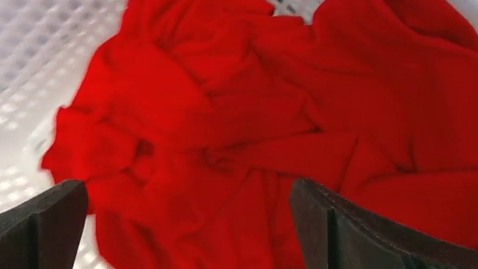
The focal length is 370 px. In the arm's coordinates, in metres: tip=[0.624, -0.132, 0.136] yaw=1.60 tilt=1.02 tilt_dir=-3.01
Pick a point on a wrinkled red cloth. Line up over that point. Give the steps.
Wrinkled red cloth: at (217, 100)
Where the gripper would land: (215, 189)
Error right in the picture ≈ 0.004 m
Error up in the picture ≈ 0.056 m
Picture right, in the arm's axes = (cos(yaw), sin(yaw)) = (cos(1.60), sin(1.60)) = (-0.029, 1.000)
Picture up, in the arm's axes = (-sin(yaw), cos(yaw)) = (-1.000, -0.029)
Move = error right × picture right + error up × picture up = 0.004 × (-0.029, 1.000) + 0.056 × (-1.000, -0.029) = (-0.056, 0.002) m
Target = tip + move = (0.624, -0.132) + (-0.056, 0.002) = (0.568, -0.130) m
Length of the move = √((-0.056)² + 0.002²) = 0.056 m
Lined up before the move (within 0.02 m)? 0.056 ≥ 0.02, so no
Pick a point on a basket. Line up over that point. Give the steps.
Basket: at (5, 26)
Where the gripper would land: (215, 189)
Error right in the picture ≈ -0.120 m
Error up in the picture ≈ 0.098 m
Picture right, in the arm's axes = (cos(yaw), sin(yaw)) = (cos(1.60), sin(1.60)) = (-0.029, 1.000)
Picture up, in the arm's axes = (-sin(yaw), cos(yaw)) = (-1.000, -0.029)
Move = error right × picture right + error up × picture up = -0.120 × (-0.029, 1.000) + 0.098 × (-1.000, -0.029) = (-0.095, -0.123) m
Target = tip + move = (0.624, -0.132) + (-0.095, -0.123) = (0.529, -0.255) m
Length of the move = √((-0.095)² + (-0.123)²) = 0.155 m
Lined up before the move (within 0.02 m)? 0.155 ≥ 0.02, so no
